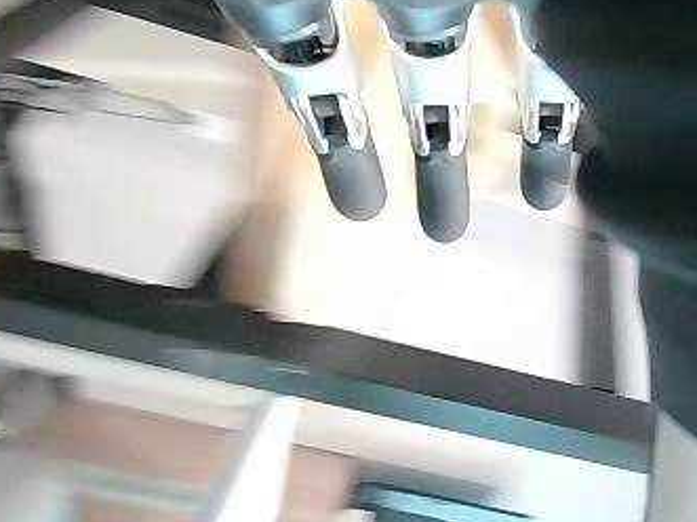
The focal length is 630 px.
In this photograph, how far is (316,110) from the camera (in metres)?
0.142

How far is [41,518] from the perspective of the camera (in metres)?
1.049

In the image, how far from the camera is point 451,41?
0.373 feet

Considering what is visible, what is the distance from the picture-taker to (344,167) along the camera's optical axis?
163mm

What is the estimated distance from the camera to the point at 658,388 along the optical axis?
0.205 ft

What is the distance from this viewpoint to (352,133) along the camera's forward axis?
152 millimetres

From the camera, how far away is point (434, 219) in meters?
0.179

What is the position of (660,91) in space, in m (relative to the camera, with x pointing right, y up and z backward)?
(0.024, 0.014, -0.048)

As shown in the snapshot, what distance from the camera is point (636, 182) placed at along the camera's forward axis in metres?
0.053

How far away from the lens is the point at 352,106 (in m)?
0.144
